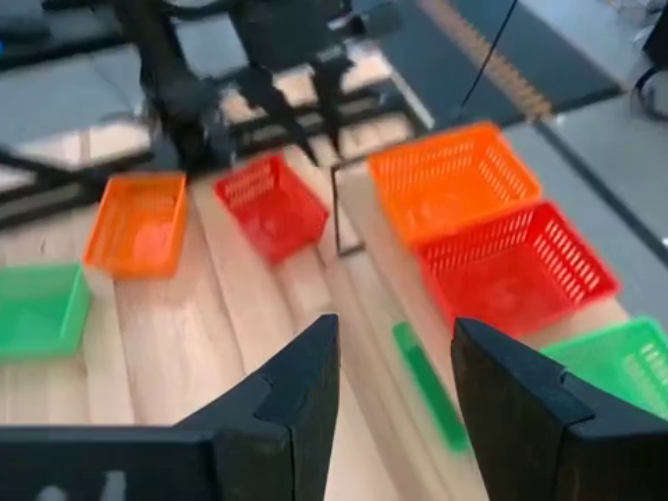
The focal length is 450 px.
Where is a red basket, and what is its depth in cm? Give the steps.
Pixel: (280, 213)
Edges: (242, 228), (304, 185)
Size in pixels = √((304 - 242)² + (228 - 185)²) = 75 px
Real size ≈ 11.4 cm
Depth = focal length × real size / size in pixels = 450 × 11.4 / 75 = 68.4 cm
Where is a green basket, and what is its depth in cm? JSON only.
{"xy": [14, 317], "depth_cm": 60.0}
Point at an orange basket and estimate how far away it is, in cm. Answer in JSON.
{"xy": [134, 248], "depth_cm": 65.8}
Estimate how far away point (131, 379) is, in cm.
55.2
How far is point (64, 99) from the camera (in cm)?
203.0
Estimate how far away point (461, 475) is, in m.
0.50
